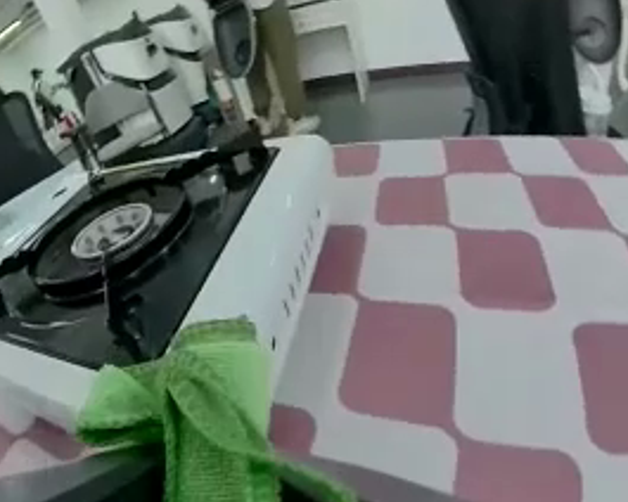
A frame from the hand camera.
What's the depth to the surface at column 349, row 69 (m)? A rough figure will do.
2.90 meters
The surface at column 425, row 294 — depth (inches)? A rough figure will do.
10 inches
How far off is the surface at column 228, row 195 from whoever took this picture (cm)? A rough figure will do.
23 centimeters
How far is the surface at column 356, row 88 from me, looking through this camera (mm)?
2900 millimeters
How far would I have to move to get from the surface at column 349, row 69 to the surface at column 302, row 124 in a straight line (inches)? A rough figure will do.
36 inches
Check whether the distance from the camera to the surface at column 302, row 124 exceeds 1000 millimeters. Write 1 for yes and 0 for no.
1
